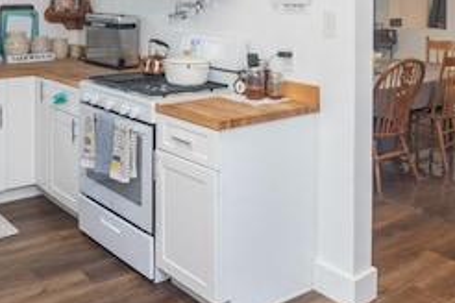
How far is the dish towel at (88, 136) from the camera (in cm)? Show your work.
Endpoints: (90, 110), (88, 169)
Real size ~ 33.5 cm
Size in the image = sqrt((90 - 88)**2 + (169 - 110)**2) = 59 px
Focal length ~ 650 px
Depth = focal length * real size / size in the image = 650 * 33.5 / 59 = 369.1 cm
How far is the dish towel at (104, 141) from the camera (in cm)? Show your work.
Endpoints: (106, 114), (102, 175)
Real size ~ 33.2 cm
Size in the image = sqrt((106 - 102)**2 + (175 - 114)**2) = 61 px
Depth = focal length * real size / size in the image = 650 * 33.2 / 61 = 353.8 cm
